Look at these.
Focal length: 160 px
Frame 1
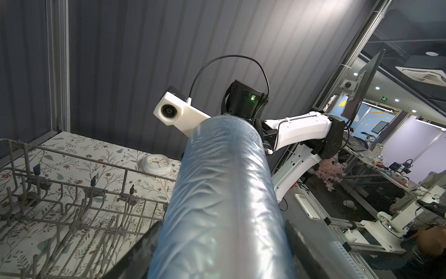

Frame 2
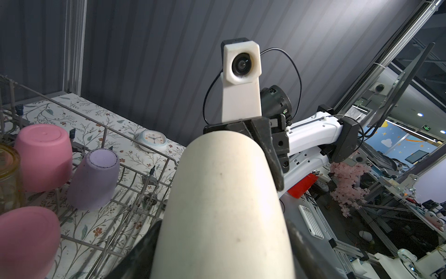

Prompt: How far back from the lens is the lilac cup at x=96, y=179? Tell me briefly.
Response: About 11.1 inches.

